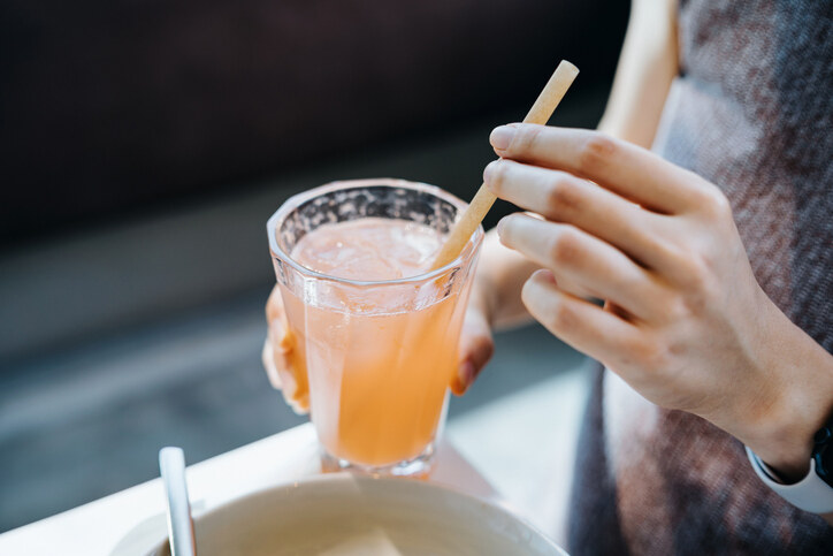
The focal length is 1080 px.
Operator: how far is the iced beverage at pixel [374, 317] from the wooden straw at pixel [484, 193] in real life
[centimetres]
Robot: Around 6.5 centimetres.
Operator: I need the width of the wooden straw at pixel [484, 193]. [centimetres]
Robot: I'd put it at 0.7 centimetres.
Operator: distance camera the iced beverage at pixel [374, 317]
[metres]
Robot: The camera is 0.410 metres from the iced beverage at pixel [374, 317].
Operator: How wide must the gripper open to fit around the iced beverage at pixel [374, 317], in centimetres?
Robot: Looks like 7.2 centimetres.
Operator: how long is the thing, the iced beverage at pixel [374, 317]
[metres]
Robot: around 0.117 metres
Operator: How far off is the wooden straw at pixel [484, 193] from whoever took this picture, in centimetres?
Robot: That's 38.7 centimetres.
